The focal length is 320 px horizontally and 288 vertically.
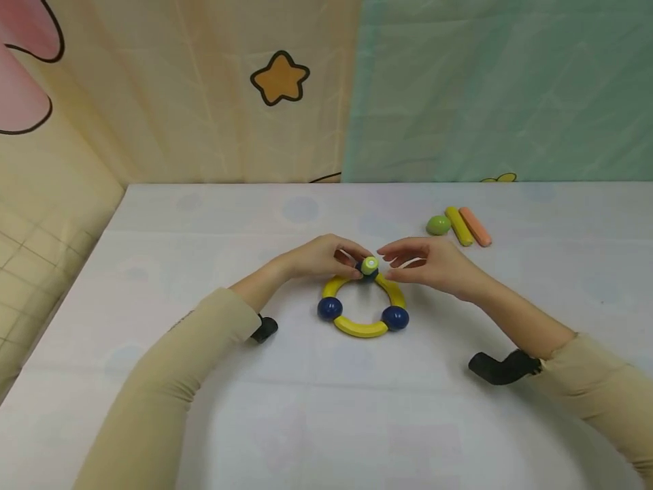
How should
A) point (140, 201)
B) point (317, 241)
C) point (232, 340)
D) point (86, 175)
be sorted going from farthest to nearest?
point (140, 201), point (86, 175), point (317, 241), point (232, 340)

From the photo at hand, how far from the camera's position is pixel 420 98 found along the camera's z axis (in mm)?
484

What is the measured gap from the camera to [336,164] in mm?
601

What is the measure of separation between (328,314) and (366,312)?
5.7cm

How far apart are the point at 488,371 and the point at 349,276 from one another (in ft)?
0.654

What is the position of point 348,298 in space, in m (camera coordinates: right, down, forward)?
(0.031, 0.086, 0.466)

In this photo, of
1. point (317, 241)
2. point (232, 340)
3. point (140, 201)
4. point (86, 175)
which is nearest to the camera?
point (232, 340)

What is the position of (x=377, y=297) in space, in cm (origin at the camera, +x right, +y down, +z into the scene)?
(7.4, 8.5, 47.3)

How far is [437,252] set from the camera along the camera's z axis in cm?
38.9

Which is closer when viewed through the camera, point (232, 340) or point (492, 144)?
point (232, 340)

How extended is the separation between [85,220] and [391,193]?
0.558 m

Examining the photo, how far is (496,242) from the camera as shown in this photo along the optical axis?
1.774 ft

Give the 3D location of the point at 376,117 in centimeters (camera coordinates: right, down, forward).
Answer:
(7.7, -22.4, 51.2)

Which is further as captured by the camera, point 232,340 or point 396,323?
point 396,323

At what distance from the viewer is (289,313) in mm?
446

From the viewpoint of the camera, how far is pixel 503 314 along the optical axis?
0.352 m

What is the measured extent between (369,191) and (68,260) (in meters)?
0.553

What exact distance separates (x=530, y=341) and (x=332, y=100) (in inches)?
17.17

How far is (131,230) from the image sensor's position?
1.769ft

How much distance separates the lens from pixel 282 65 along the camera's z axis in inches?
17.44

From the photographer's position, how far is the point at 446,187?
63.0 cm

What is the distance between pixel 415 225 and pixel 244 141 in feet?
1.101

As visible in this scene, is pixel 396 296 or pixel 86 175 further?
pixel 86 175
